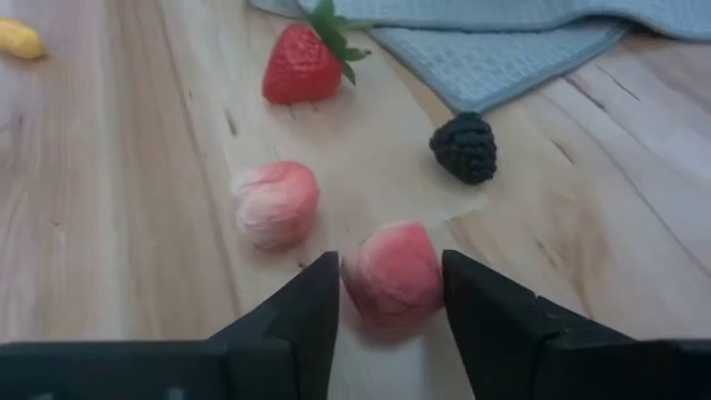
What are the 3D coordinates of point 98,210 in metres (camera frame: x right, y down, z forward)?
(-0.095, 0.003, 0.132)

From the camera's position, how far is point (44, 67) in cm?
17.4

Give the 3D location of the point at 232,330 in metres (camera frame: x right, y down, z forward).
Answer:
(-0.021, 0.022, 0.061)

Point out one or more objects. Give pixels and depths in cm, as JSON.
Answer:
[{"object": "pink berry", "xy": [394, 272], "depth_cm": 10.1}]

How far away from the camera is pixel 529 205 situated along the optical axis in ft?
0.45

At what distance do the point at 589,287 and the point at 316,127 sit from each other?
120 millimetres

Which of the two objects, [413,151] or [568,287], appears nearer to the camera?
[568,287]

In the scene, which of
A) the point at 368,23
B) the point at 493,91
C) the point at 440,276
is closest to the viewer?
the point at 440,276

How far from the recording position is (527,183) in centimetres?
14.4

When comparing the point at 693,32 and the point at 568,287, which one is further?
the point at 693,32

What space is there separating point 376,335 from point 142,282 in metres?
0.08

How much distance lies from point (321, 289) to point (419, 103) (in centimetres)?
11.5

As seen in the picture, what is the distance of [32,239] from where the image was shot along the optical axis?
125 millimetres

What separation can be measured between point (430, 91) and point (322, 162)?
0.07 m

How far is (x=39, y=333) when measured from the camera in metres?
0.11

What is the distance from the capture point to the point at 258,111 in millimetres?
161

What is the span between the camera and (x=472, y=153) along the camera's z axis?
0.13 metres

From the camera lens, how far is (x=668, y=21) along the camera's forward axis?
196 millimetres
